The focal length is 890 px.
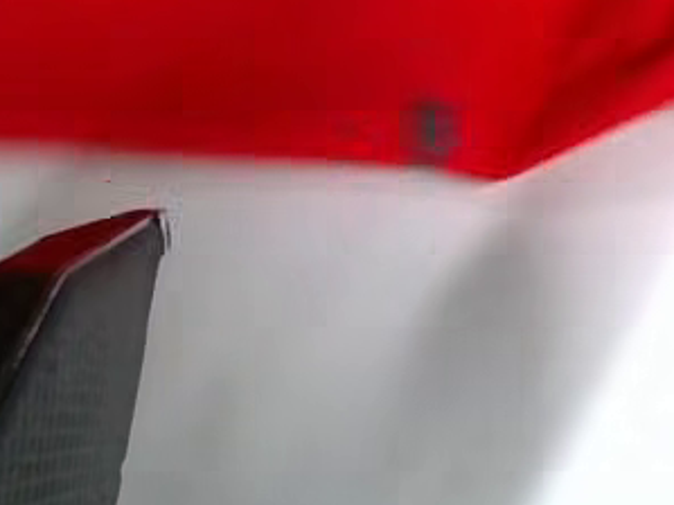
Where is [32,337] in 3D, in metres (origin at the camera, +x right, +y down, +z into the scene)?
(-0.023, 0.006, 0.069)

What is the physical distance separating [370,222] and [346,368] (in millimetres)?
21

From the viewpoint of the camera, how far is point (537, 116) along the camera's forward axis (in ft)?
0.429

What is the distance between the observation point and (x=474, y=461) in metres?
0.125

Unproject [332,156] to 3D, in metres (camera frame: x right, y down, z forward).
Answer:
(-0.001, -0.014, 0.125)

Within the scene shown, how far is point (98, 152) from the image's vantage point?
11.9 cm

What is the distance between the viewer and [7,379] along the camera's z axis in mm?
65

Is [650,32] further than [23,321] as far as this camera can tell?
Yes

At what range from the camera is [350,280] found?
12.8cm

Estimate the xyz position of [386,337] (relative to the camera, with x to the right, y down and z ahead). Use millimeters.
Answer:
(7, 12, 127)

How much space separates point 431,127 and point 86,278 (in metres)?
0.064

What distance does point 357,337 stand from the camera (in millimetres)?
126

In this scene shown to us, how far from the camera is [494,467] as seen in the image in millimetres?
125

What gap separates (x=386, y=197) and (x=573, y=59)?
0.036m

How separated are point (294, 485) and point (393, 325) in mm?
25

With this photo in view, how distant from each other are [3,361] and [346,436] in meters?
0.064

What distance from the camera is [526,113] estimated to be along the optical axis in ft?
0.428

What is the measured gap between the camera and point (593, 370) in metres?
0.129
